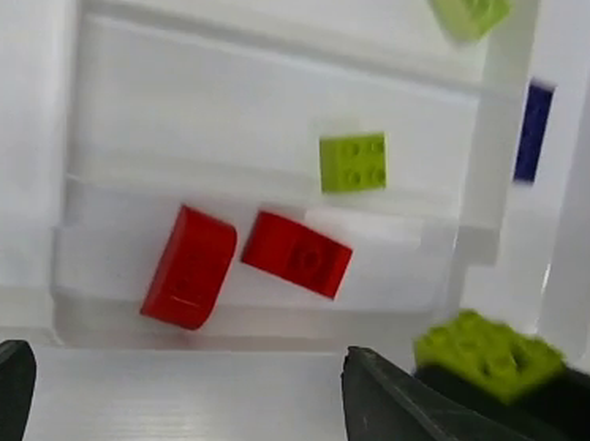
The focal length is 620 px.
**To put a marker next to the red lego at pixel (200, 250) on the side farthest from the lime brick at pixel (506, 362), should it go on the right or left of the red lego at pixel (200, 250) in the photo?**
Left.

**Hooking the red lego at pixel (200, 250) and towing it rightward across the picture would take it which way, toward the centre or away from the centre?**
Toward the centre.

